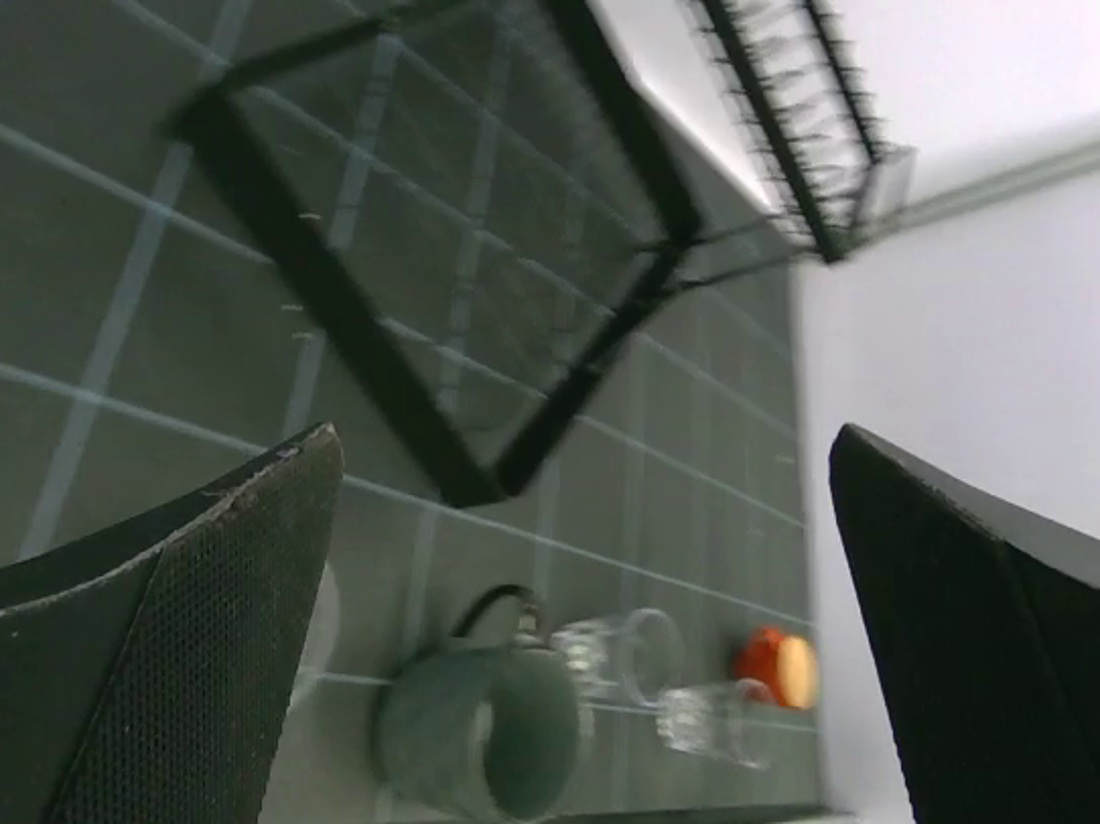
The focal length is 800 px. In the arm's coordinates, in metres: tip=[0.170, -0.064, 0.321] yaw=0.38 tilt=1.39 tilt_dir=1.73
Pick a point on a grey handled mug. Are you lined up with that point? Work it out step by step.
Grey handled mug: at (445, 760)
Where the gripper would land if lowered straight down: (18, 586)
Gap right in the image ≈ 0.186 m
Gap up in the image ≈ -0.072 m
Image right, in the arm's axes = (cos(yaw), sin(yaw)) = (cos(0.38), sin(0.38)) = (0.929, 0.371)
Image up, in the arm's axes = (-sin(yaw), cos(yaw)) = (-0.371, 0.929)
Move = gap right * image right + gap up * image up = 0.186 * (0.929, 0.371) + (-0.072) * (-0.371, 0.929) = (0.200, 0.002) m
Goal = tip + move = (0.170, -0.064) + (0.200, 0.002) = (0.370, -0.062) m
Distance to move = sqrt(0.200^2 + 0.002^2) = 0.200 m
Lined up (within 0.02 m)? 0.200 >= 0.02, so no
